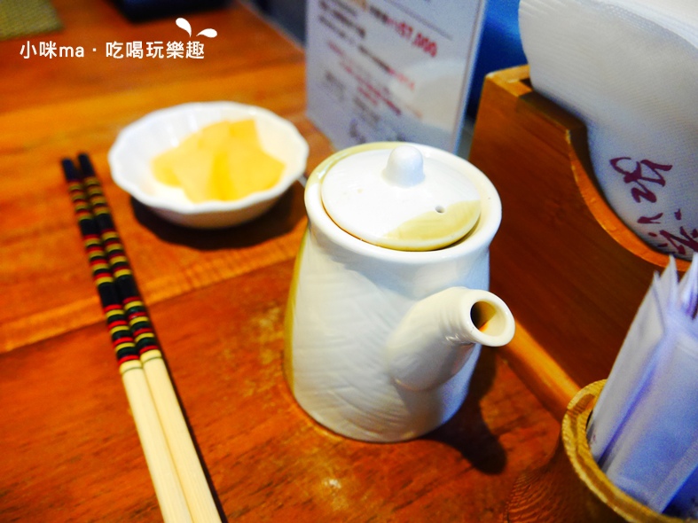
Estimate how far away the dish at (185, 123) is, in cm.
26.9
